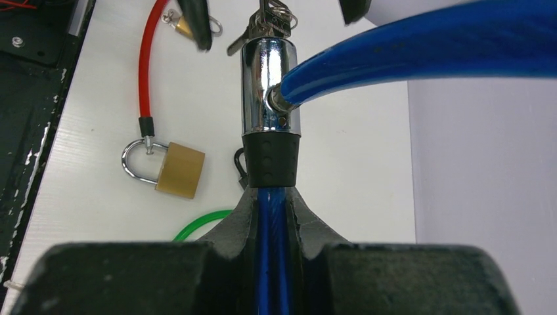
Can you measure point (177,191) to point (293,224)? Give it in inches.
12.2

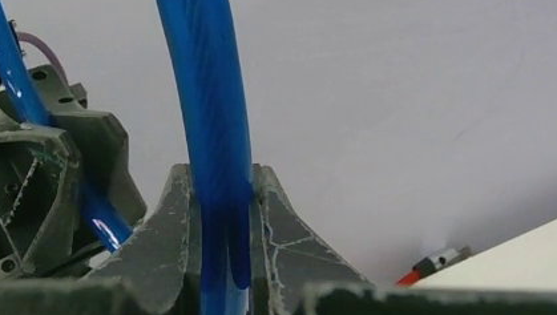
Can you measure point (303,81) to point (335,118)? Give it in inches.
2.4

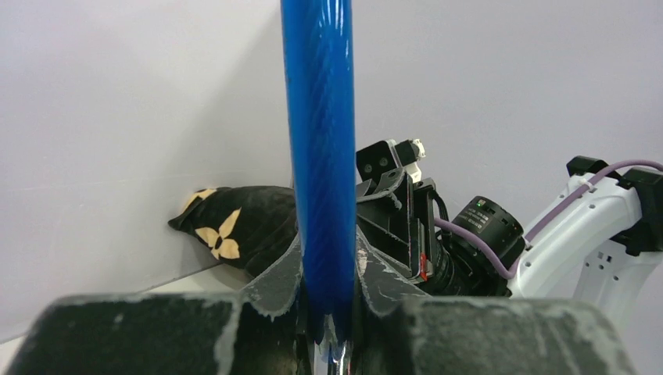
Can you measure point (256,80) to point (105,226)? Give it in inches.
18.8

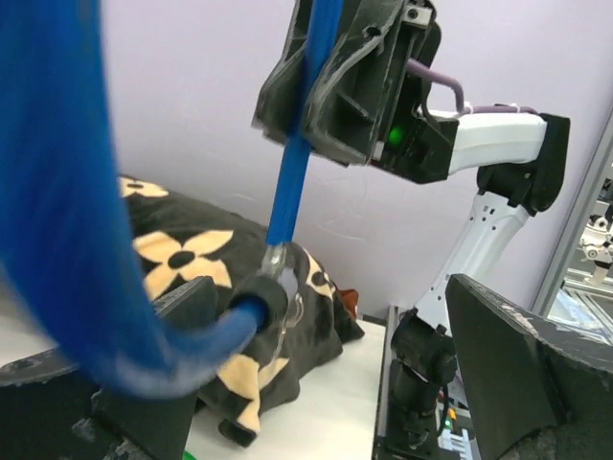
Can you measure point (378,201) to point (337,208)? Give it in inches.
3.4

